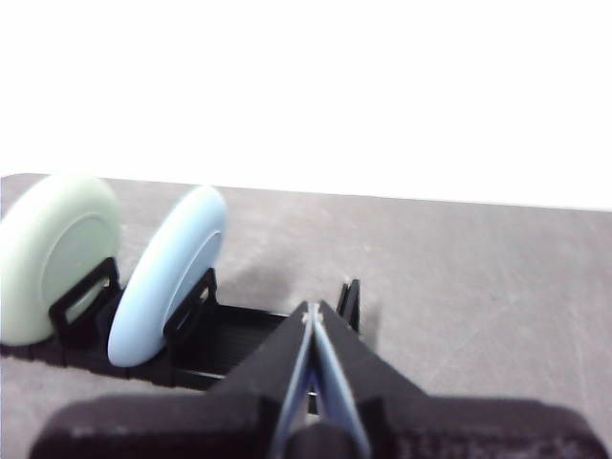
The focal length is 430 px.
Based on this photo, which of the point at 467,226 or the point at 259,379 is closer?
the point at 259,379

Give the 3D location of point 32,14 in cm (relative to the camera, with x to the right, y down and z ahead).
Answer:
(-53.0, -40.3, 81.0)

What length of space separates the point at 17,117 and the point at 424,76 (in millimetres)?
843

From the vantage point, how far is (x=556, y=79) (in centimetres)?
68.6

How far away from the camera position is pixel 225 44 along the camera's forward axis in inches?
30.22

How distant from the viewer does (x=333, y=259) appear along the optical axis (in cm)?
64.0

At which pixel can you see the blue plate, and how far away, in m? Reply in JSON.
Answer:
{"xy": [167, 277], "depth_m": 0.361}

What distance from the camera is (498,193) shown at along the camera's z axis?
0.788 metres

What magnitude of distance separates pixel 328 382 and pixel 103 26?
89.8 cm

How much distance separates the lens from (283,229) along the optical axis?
2.381ft

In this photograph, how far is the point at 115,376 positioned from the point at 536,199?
28.31 inches

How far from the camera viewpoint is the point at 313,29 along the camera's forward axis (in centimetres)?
72.7

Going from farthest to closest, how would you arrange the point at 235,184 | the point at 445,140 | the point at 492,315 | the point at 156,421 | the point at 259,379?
the point at 235,184 → the point at 445,140 → the point at 492,315 → the point at 259,379 → the point at 156,421

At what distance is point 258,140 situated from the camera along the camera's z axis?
840 mm

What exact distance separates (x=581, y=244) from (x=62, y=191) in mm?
695

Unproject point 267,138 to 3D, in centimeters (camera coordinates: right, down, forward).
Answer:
(-9.0, -17.5, 83.5)

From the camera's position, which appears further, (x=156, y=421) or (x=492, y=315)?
(x=492, y=315)

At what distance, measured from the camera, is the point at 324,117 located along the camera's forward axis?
79.3 centimetres
